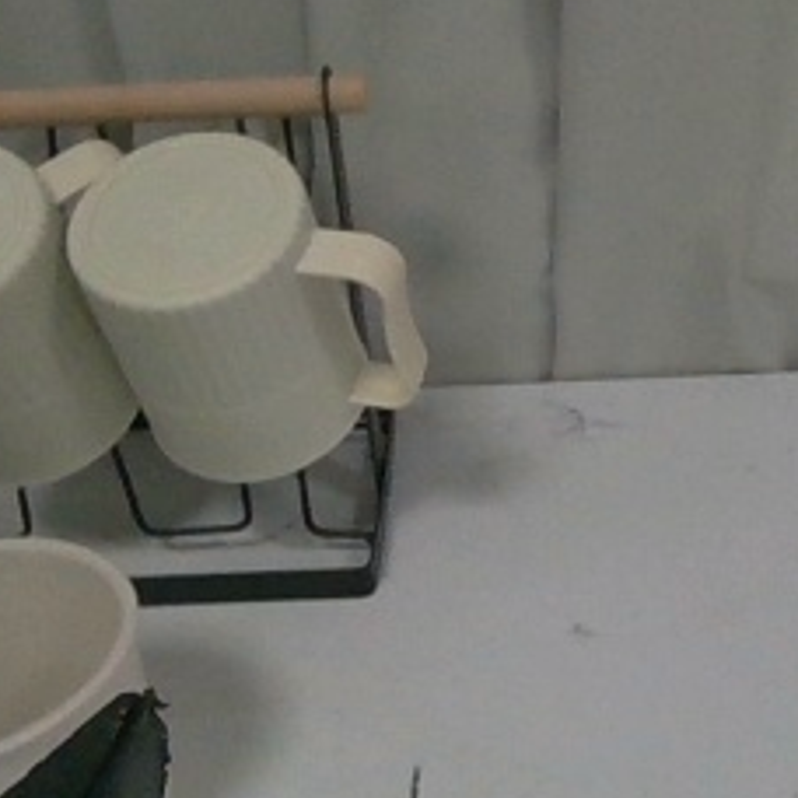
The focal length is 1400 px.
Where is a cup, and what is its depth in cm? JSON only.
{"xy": [208, 267], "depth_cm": 41.5}
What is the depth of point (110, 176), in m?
0.437
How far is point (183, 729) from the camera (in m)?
0.456
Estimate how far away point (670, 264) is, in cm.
59.7
